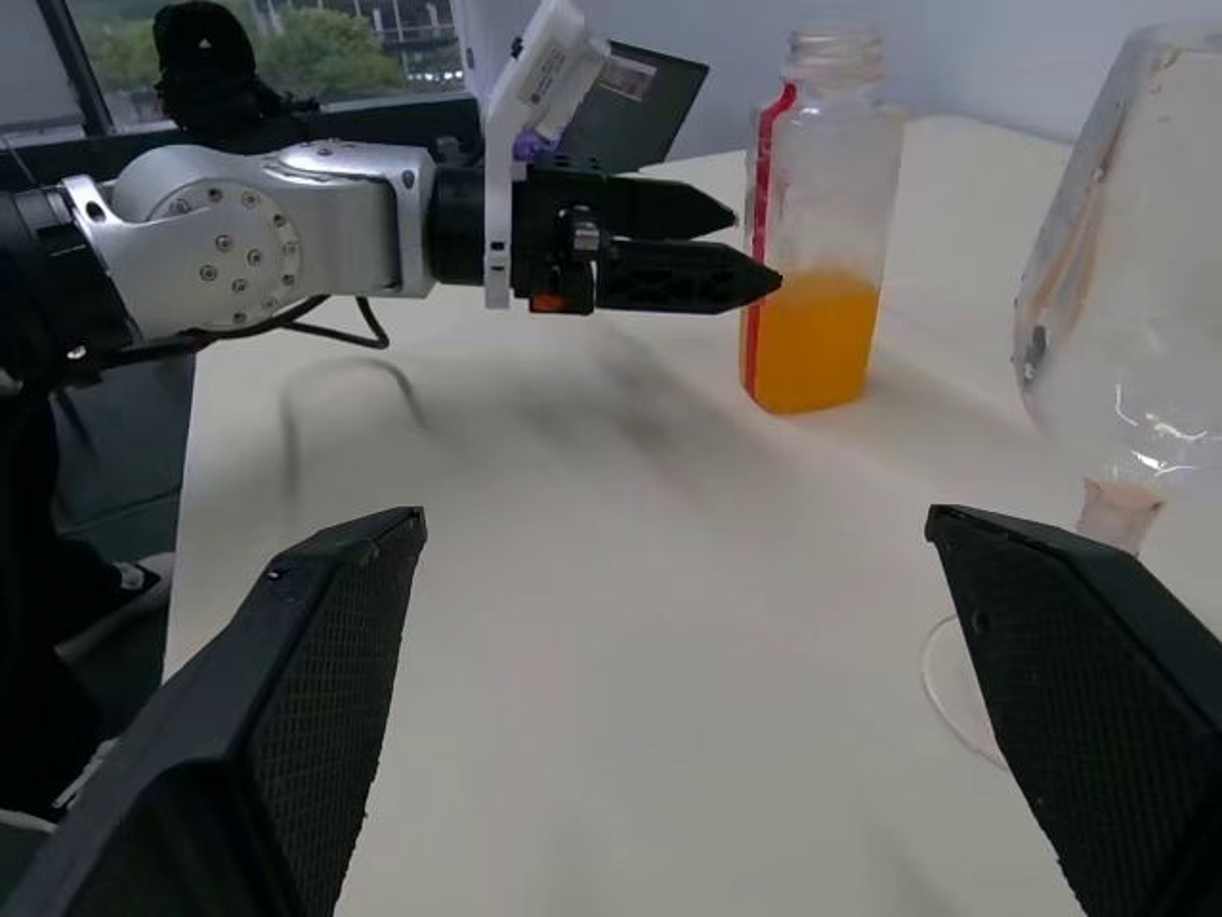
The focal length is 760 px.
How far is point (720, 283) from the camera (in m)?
0.30
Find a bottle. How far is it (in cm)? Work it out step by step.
Location: (821, 249)
Edge pixels: (752, 214), (889, 228)
Size in pixels = √((889 − 752)² + (228 − 214)²) = 138 px
Real size ≈ 5.5 cm
Depth = focal length × real size ÷ size in pixels = 760 × 5.5 ÷ 138 = 30.3 cm
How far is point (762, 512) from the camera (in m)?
0.29
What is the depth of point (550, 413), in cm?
36.0
